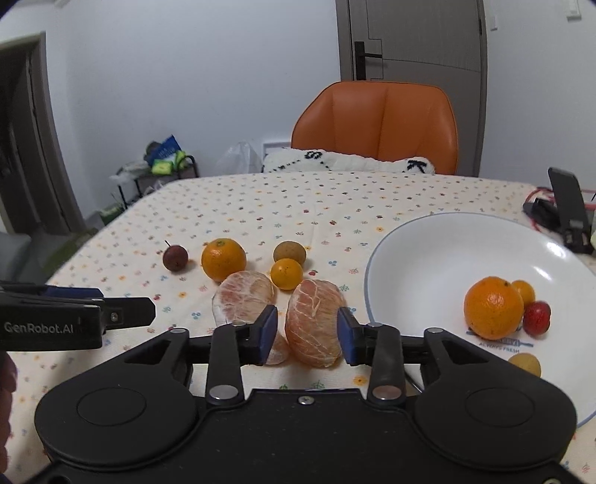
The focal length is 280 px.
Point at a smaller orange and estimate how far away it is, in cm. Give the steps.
Position in the image: (286, 271)
Endpoints: (275, 285), (298, 262)
Size in pixels = sqrt((298 - 275)^2 + (285 - 262)^2) = 33 px
Actual size ≈ 2.5 cm
Depth = focal length * actual size / size in pixels = 280 * 2.5 / 33 = 21.2 cm
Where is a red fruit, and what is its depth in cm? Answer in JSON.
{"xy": [536, 315], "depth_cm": 13.8}
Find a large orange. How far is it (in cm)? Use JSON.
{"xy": [493, 305], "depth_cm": 14.1}
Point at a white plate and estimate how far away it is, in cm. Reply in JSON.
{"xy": [421, 271], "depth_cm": 20.4}
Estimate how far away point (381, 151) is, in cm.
73.2
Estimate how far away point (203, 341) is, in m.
0.090
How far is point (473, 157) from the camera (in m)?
1.469
